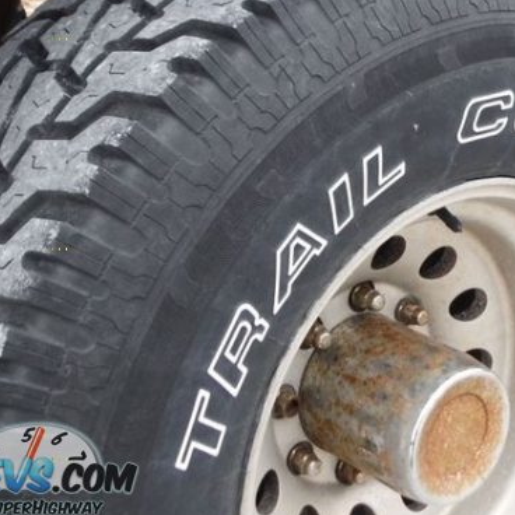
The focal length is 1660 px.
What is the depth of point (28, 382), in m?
1.205
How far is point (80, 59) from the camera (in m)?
1.317
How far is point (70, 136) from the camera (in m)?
1.264
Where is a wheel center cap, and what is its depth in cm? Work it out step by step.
Position in the image: (403, 410)
Endpoints: (311, 360), (498, 458)
Size in pixels = √((498 − 311)² + (458 − 360)²) = 211 px
Real size ≈ 18.1 cm
Distance = focal length × real size / size in pixels = 1660 × 18.1 / 211 = 142.4 cm
